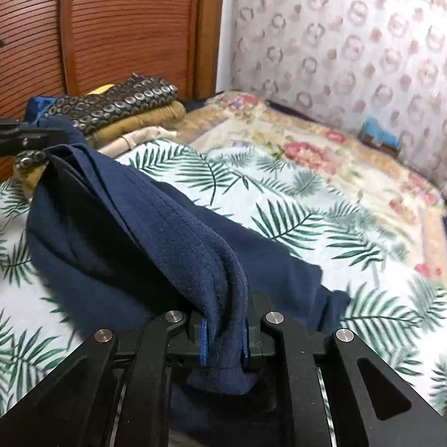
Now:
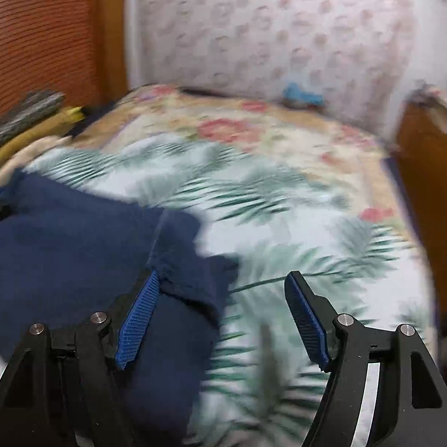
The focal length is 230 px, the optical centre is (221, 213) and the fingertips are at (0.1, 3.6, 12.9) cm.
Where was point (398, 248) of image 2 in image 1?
out of view
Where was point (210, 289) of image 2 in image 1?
[333, 318]
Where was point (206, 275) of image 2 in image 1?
[332, 306]
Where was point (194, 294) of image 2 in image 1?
[317, 321]
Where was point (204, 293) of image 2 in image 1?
[329, 321]
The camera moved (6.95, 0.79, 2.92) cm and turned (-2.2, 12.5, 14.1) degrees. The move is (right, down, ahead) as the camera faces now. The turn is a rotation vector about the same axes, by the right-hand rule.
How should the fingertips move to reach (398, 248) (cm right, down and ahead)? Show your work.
Match in image 1: out of view, so can't triangulate
Depth ≈ 17.4 cm
Right of the camera ≈ 17.3 cm
Down from the camera ≈ 3.4 cm
From the fingertips = (right, down, depth) - fingertips = (17.3, 3.4, 17.4) - (0.1, 3.6, 12.9) = (17.2, -0.2, 4.5) cm
If I closed now, would that point be between the fingertips? no
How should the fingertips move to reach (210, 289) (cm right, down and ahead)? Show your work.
Match in image 1: (333, 318)
Lens distortion: too large to triangulate
Depth ≈ 14.0 cm
Right of the camera ≈ -0.7 cm
Down from the camera ≈ 4.8 cm
From the fingertips = (right, down, depth) - fingertips = (-0.7, 4.8, 14.0) - (0.1, 3.6, 12.9) = (-0.8, 1.2, 1.1) cm
If I closed now, would that point be between the fingertips? maybe
